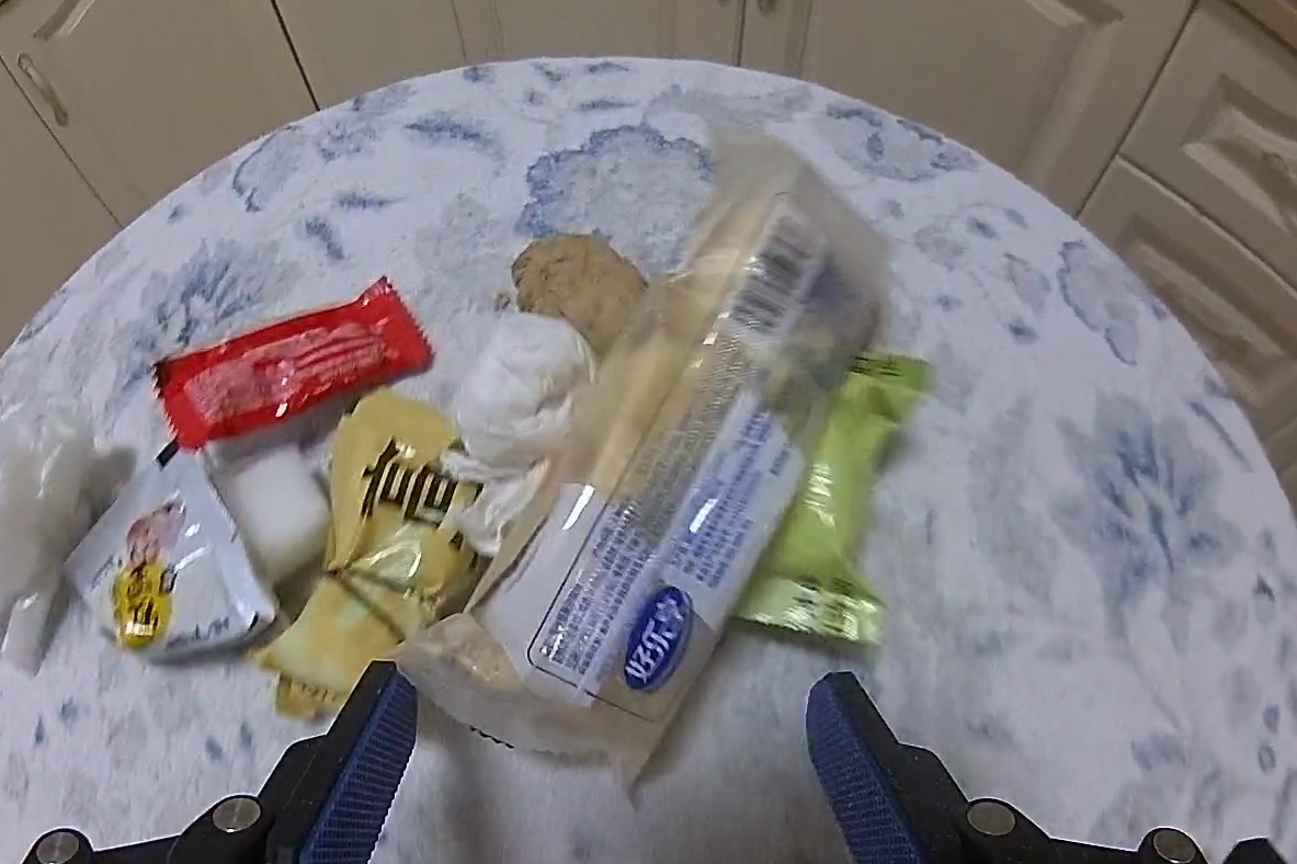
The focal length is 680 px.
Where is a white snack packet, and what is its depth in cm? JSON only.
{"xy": [603, 604], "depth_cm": 11.8}
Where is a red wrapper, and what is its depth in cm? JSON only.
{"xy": [250, 382], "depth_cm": 15.8}
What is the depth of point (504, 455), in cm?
13.7
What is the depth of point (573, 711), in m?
0.117
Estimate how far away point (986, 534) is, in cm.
15.4
